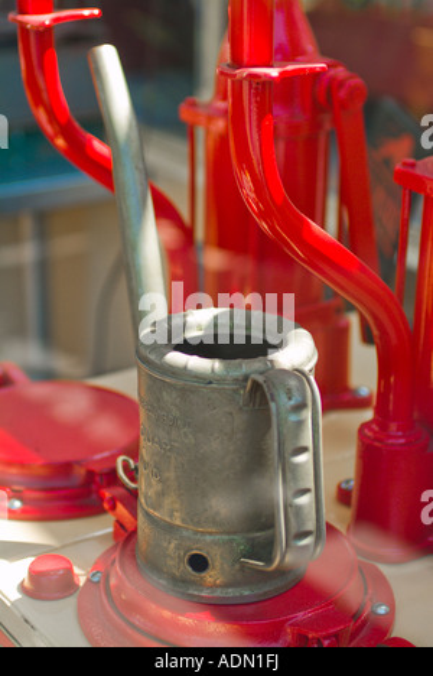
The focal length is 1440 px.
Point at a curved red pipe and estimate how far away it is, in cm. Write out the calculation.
Position in the image: (319, 250)
Edge pixels: (230, 83), (412, 426)
Size in the image = √((412 - 230)² + (426 - 83)²) = 388 px
Physical size ≈ 24.9 cm
Depth = focal length · physical size / size in the image = 1440 · 24.9 / 388 = 92.4 cm
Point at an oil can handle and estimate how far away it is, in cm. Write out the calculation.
Position in the image: (293, 467)
Edge pixels: (287, 370), (299, 566)
Size in the image = √((299 - 287)² + (566 - 370)²) = 196 px
Physical size ≈ 11.3 cm
Depth = focal length · physical size / size in the image = 1440 · 11.3 / 196 = 83.0 cm
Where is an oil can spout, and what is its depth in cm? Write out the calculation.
Position in the image: (130, 181)
Edge pixels: (104, 45), (139, 325)
Size in the image = √((139 - 104)² + (325 - 45)²) = 282 px
Physical size ≈ 19.3 cm
Depth = focal length · physical size / size in the image = 1440 · 19.3 / 282 = 98.6 cm
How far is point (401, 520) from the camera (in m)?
0.985
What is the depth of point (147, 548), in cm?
91.1
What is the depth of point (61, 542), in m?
1.013
